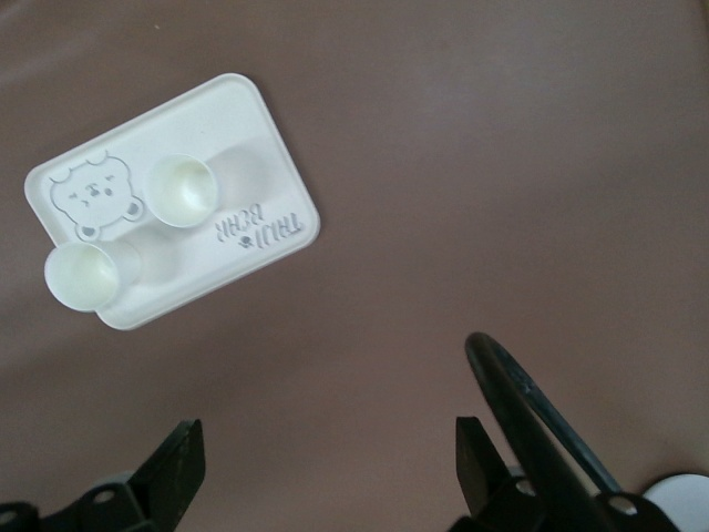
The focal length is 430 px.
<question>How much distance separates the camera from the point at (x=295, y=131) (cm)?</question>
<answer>51.3 cm.</answer>
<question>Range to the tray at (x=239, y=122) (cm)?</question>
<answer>Estimated at 50.6 cm.</answer>
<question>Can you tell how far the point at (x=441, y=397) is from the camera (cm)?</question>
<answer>That's 58.2 cm.</answer>
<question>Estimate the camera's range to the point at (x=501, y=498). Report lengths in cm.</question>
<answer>I'd say 10.1 cm.</answer>
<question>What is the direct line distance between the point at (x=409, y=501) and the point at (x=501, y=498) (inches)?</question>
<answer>Around 22.9 in, point to point.</answer>
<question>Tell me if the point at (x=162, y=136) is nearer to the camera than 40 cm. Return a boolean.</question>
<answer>False</answer>
